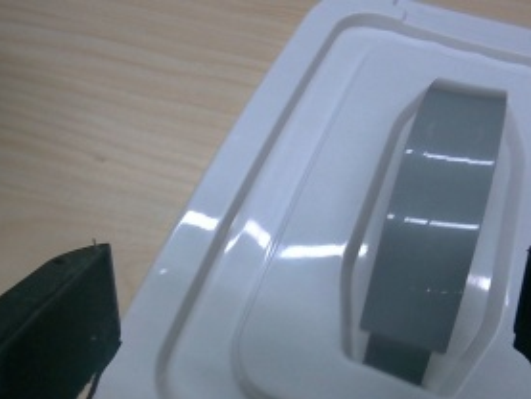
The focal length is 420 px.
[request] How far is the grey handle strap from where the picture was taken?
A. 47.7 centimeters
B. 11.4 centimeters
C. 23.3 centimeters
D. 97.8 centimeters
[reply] B.
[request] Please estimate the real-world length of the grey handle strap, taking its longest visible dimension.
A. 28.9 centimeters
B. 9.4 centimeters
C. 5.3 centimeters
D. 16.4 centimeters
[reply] B.
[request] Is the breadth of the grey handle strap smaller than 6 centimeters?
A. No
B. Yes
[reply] B.
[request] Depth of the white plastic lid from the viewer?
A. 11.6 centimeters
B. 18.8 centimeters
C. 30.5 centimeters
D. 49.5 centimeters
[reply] A.
